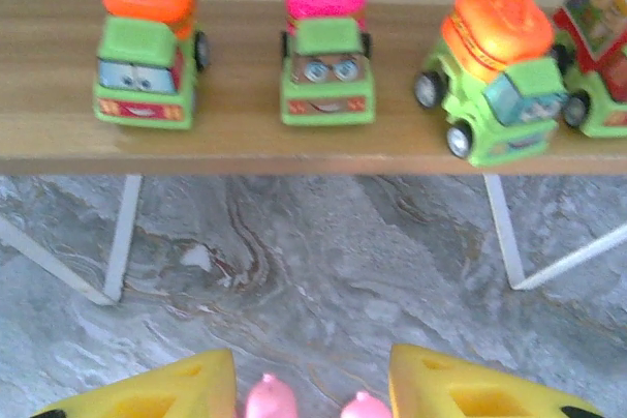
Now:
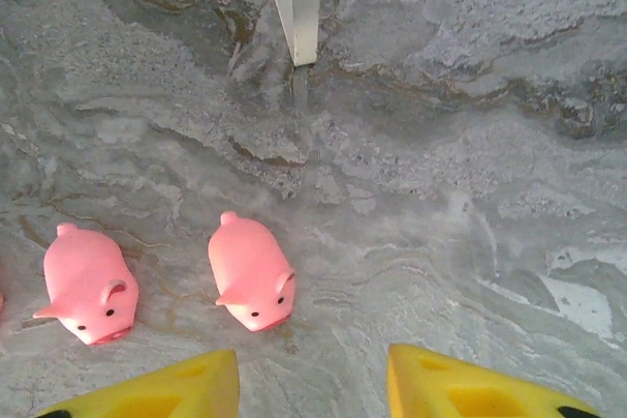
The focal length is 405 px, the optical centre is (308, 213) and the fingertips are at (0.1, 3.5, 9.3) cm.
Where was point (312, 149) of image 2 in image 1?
[522, 360]
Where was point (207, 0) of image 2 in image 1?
[446, 218]
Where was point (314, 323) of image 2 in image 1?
out of view
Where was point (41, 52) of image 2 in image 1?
[327, 233]
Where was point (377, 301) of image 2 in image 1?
out of view
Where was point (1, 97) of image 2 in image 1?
[297, 264]
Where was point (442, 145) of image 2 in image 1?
[624, 380]
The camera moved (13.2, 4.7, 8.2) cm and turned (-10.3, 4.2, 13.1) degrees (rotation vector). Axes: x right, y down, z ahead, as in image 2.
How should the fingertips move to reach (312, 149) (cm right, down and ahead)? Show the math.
Same point in image 1: (522, 360)
Lens distortion: small
Corrected for the turn = (522, 360) rotated by (10.3, -4.2, -13.1) degrees = (496, 234)
Shift in x = 496 - 312 = 184 px
Pixels from centre = 496 - 308 = 188 px
Depth = (focal length * move right - pixels from centre * move ahead) / shift = (405 * 13.2 - 188 * 8.2) / 184 = (5346 - 1541.6) / 184 = 3804.4 / 184 = 20.7 cm
Right of the camera = (x - centre x) * depth / focal length = (312 - 308) * 20.7 / 405 = 0.2 cm
Down from the camera = (y - centre y) * depth / focal length = (149 - 213) * 20.7 / 405 = -3.3 cm
Offset = (right, down, depth) - fingertips = (0.2, -3.3, 20.7) - (0.1, 3.5, 9.3) = (0.1, -6.8, 11.4) cm
Would closing now pinch that exact spot? no
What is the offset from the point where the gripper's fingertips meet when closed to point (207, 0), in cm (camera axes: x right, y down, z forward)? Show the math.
Same point in image 1: (446, 218)
Lens distortion: small
Corrected for the turn = (446, 218) rotated by (10.3, -4.2, -13.1) degrees = (406, 118)
Shift in x = 406 - 207 = 199 px
Pixels from centre = 406 - 308 = 98 px
Depth = (focal length * move right - pixels from centre * move ahead) / shift = (405 * 13.2 - 98 * 8.2) / 199 = (5346 - 803.6) / 199 = 4542.4 / 199 = 22.8 cm
Right of the camera ~ -5.8 cm
Down from the camera ~ -12.1 cm
Offset = (right, down, depth) - fingertips = (-5.8, -12.1, 22.8) - (0.1, 3.5, 9.3) = (-5.9, -15.6, 13.5) cm
Would closing now pinch that exact spot? no
